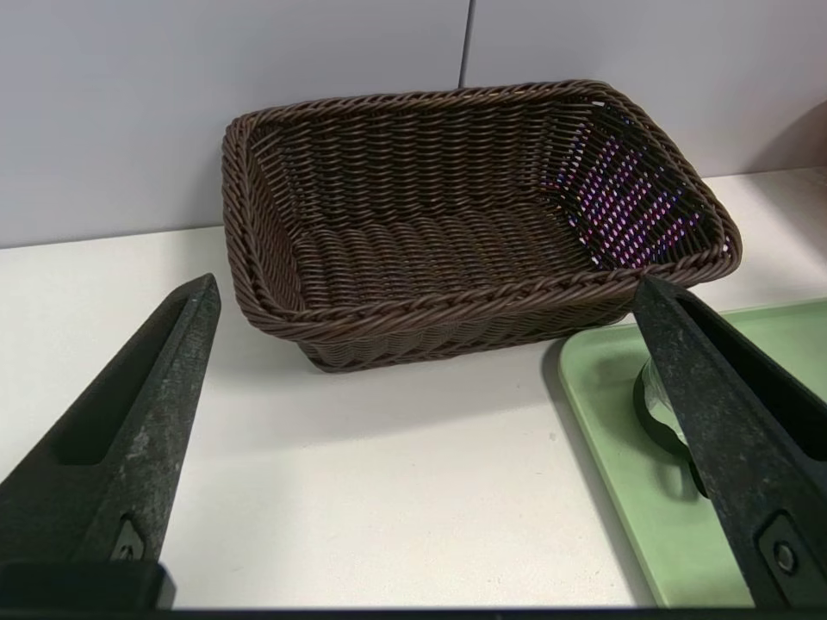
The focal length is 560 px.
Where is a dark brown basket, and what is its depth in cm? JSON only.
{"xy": [452, 220], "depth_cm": 46.0}
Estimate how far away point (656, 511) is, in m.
0.318
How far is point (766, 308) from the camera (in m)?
0.400
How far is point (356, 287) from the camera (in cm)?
41.2
